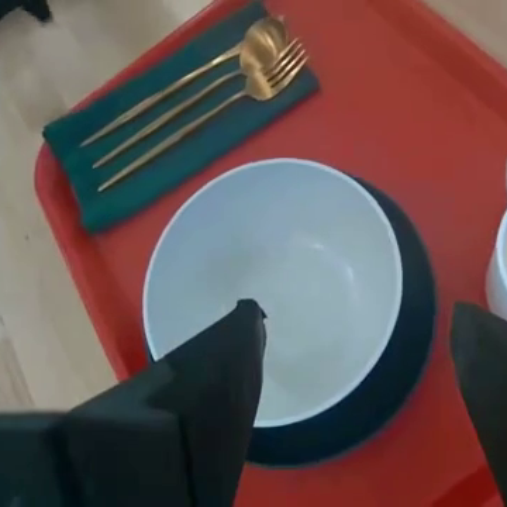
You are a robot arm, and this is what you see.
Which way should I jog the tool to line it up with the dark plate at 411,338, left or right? The side of the gripper that the dark plate at 411,338 is on is the right.
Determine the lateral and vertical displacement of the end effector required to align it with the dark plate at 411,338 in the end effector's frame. To center the dark plate at 411,338 on the tool axis, the gripper moves 4.2 centimeters right and 8.0 centimeters down.
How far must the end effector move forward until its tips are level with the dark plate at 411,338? To be level with the dark plate at 411,338, the gripper must still advance 12.8 centimeters.
